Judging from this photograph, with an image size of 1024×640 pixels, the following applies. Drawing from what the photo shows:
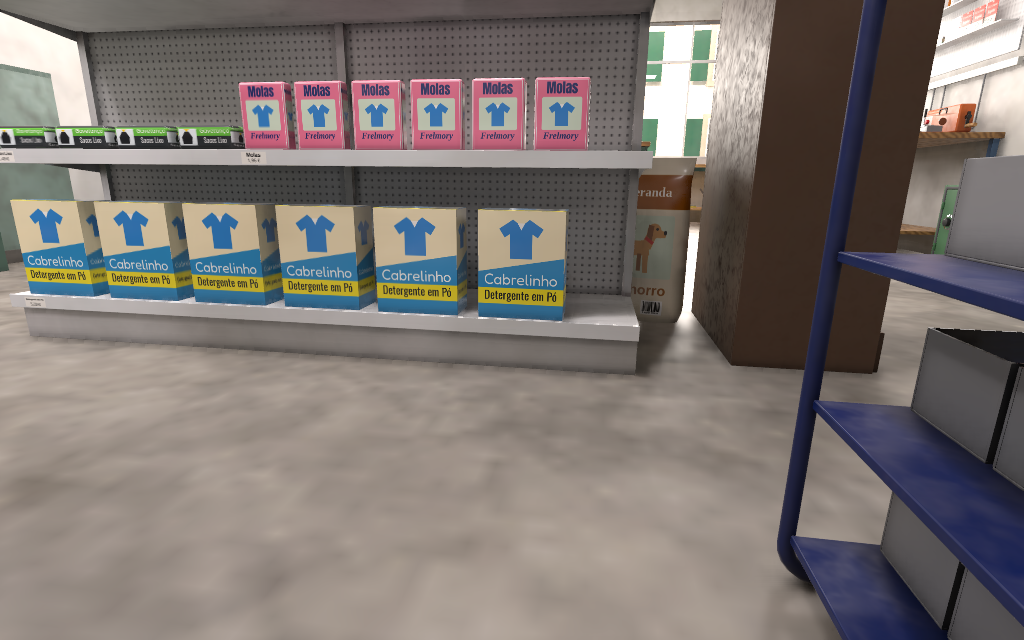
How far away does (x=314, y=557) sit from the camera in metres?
0.750

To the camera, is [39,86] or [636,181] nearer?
[636,181]

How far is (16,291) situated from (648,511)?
3.046m

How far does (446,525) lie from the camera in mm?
824

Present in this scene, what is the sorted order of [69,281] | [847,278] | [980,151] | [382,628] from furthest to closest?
[980,151], [69,281], [847,278], [382,628]

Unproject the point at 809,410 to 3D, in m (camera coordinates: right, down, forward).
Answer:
(0.364, 0.111, 0.645)

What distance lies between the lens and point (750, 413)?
124.6 centimetres

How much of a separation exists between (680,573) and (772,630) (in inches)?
4.94

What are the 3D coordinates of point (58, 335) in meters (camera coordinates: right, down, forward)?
(-1.516, 0.052, 1.760)

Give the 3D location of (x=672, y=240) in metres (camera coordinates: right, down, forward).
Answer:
(0.601, -0.298, 1.972)

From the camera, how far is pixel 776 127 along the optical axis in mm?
1402

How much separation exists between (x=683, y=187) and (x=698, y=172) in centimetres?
626.0

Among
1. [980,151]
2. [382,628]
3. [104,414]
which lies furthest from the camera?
[980,151]

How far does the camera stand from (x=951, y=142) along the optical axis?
394.5 centimetres

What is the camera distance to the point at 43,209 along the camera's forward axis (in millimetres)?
1641

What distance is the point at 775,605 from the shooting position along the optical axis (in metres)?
0.675

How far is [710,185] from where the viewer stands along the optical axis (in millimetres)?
1989

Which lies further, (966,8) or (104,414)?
(966,8)

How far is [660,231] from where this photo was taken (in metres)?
1.978

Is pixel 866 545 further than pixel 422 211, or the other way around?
pixel 422 211

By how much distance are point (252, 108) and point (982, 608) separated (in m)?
1.733

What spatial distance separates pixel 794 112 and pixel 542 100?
0.669 meters

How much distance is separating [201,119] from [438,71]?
2.956 ft
